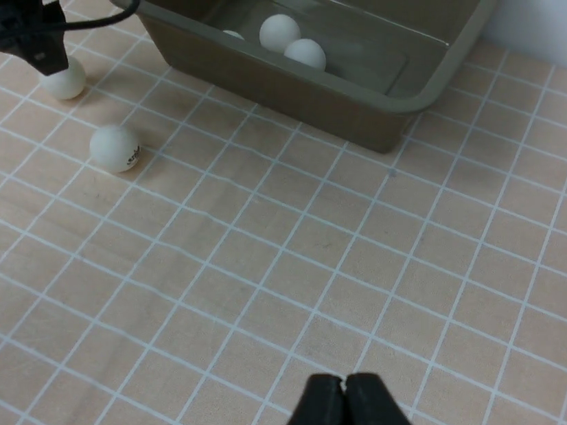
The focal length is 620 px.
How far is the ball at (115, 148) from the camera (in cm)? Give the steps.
Actual span ≈ 4.0 cm
Edge pixels: (90, 148), (140, 148)
Span in the image = 140 − 90 = 50 px
Distance from the camera = focal length × actual span / span in the image = 620 × 4.0 / 50 = 49.6 cm
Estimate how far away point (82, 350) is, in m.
0.455
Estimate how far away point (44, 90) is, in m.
0.586
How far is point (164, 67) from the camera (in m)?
0.609
